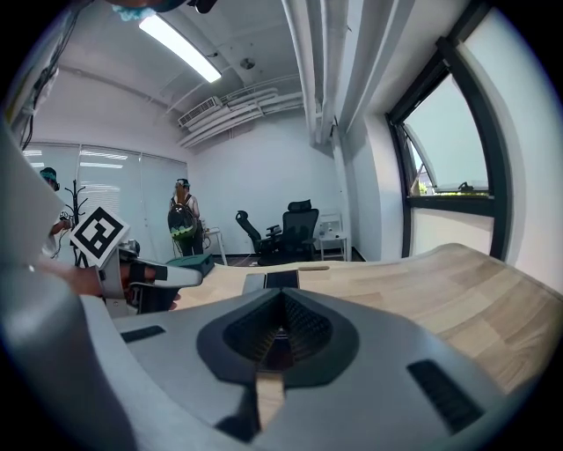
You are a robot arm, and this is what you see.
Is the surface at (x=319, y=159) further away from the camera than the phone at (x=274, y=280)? yep
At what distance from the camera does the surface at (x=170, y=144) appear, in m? 1.97 metres
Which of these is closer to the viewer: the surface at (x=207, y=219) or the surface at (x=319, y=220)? the surface at (x=319, y=220)
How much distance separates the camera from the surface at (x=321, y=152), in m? 2.00 metres
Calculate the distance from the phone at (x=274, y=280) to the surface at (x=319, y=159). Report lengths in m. 2.21 metres
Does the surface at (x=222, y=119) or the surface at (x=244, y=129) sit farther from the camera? the surface at (x=244, y=129)
